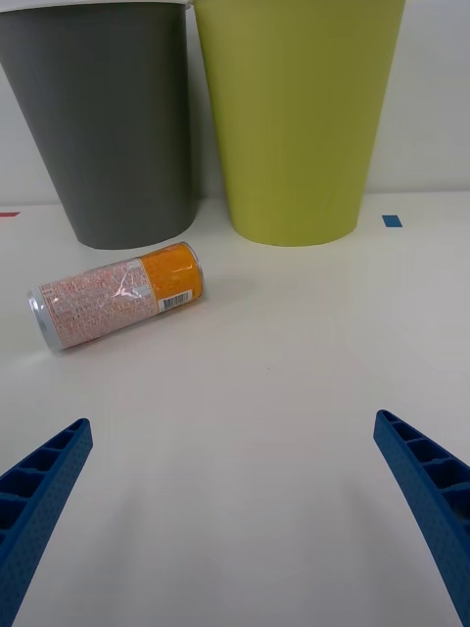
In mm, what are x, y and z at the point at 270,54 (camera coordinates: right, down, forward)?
(31, -218, 318)

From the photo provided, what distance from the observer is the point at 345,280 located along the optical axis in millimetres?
367

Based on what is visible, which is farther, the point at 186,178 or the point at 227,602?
the point at 186,178

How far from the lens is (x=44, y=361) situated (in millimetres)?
301

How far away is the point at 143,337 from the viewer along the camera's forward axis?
0.317 metres

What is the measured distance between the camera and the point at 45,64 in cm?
32.9

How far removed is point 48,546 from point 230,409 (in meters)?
0.120

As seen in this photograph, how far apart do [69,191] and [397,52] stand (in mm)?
417

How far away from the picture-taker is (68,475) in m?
0.126

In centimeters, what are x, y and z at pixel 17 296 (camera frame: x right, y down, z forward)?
(-21.9, -1.8, 38.7)

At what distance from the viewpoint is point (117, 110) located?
0.364 m

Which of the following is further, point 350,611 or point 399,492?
point 399,492

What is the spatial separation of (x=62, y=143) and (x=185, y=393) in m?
0.288

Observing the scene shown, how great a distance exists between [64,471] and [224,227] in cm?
40.4

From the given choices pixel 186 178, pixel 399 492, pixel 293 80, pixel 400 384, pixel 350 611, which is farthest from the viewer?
pixel 186 178

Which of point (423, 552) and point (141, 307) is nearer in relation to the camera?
point (423, 552)

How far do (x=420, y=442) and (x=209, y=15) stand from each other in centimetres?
36.9

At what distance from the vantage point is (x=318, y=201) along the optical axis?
1.310 ft

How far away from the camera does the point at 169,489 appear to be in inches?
8.13

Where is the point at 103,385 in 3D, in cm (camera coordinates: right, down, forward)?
(-9.3, 5.1, 27.5)

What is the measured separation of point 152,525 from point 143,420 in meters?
0.068

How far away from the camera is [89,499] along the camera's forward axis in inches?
8.07

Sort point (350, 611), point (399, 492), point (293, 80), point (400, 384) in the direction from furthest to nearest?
1. point (293, 80)
2. point (400, 384)
3. point (399, 492)
4. point (350, 611)
